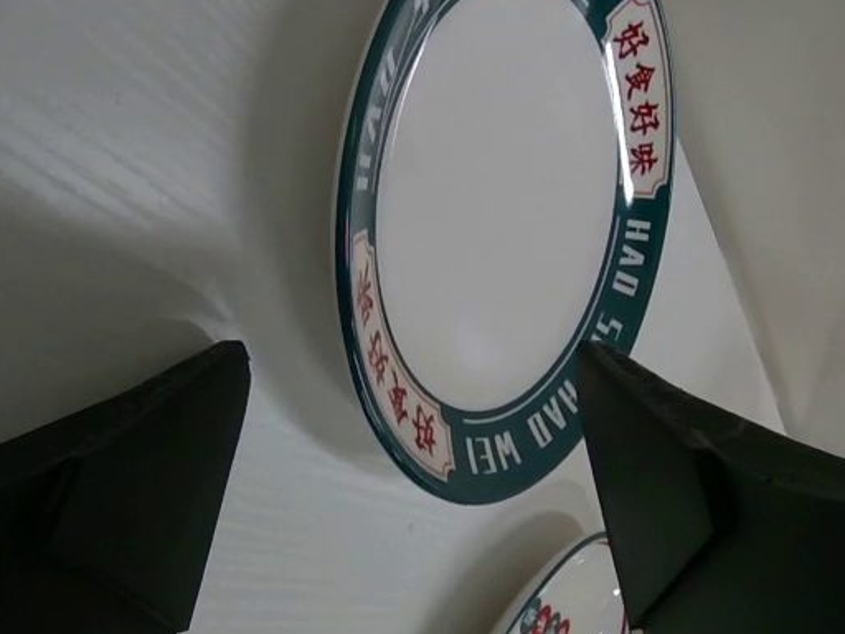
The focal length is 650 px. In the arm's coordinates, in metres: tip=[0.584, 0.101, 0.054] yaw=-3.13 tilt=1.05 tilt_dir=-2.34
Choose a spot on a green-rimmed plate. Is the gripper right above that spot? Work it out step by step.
Green-rimmed plate: at (494, 192)
Spot straight below the gripper: (355, 339)
Gap right in the image ≈ 0.079 m
Gap up in the image ≈ 0.030 m
Image right, in the arm's axes = (cos(yaw), sin(yaw)) = (cos(-3.13), sin(-3.13)) = (-1.000, -0.012)
Image up, in the arm's axes = (-sin(yaw), cos(yaw)) = (0.012, -1.000)
Move = gap right * image right + gap up * image up = 0.079 * (-1.000, -0.012) + 0.030 * (0.012, -1.000) = (-0.079, -0.031) m
New position = tip + move = (0.584, 0.101) + (-0.079, -0.031) = (0.505, 0.070) m
Length of the move = sqrt((-0.079)^2 + (-0.031)^2) = 0.085 m
Lined up (within 0.02 m)? 0.085 >= 0.02, so no
